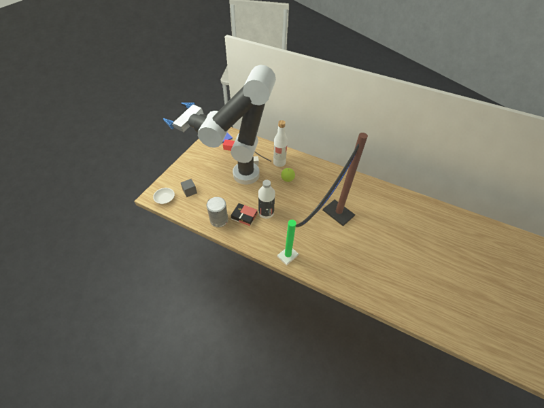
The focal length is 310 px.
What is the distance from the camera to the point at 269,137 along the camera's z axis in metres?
1.80

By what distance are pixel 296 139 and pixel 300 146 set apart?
0.168ft

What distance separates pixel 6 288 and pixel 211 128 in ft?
5.17

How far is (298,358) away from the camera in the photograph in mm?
1515

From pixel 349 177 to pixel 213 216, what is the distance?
20.73 inches

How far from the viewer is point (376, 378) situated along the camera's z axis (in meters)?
1.47

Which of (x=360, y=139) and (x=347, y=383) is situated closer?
(x=360, y=139)

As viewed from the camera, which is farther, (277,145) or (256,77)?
(277,145)

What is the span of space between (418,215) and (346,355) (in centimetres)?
77.8

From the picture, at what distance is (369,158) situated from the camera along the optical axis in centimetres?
158.0

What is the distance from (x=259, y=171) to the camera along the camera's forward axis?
54.95 inches

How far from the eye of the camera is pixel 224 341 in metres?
1.56

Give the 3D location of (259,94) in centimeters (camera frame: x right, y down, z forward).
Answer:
(-4.2, -36.3, 102.6)

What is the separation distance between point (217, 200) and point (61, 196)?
60.83 inches

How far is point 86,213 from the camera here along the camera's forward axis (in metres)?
2.03

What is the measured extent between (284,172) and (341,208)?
30.0cm

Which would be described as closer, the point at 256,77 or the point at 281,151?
the point at 256,77

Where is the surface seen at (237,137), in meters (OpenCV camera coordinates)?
(-0.142, -0.273, 1.272)

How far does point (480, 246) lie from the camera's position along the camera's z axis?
3.974 feet

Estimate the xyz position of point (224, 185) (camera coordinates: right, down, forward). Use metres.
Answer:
(-0.211, -0.084, 1.380)

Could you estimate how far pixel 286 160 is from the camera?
4.881ft
